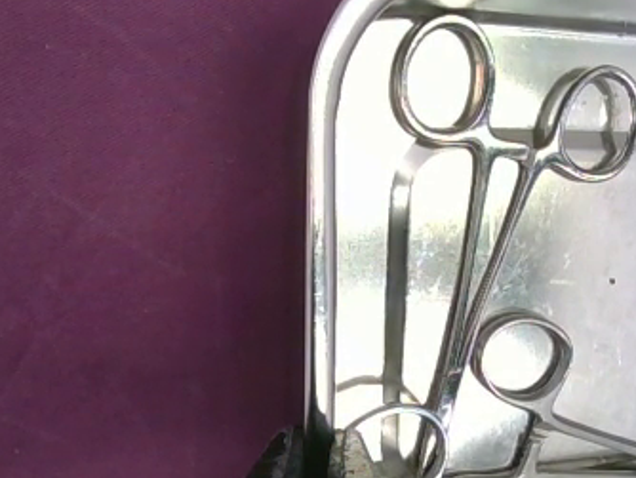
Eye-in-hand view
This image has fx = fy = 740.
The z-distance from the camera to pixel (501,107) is 17.0 cm.
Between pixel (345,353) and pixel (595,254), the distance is 6.8 cm.
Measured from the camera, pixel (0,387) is 16.0 cm away.
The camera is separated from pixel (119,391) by 16.7 cm.
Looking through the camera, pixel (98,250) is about 16.2 cm away.
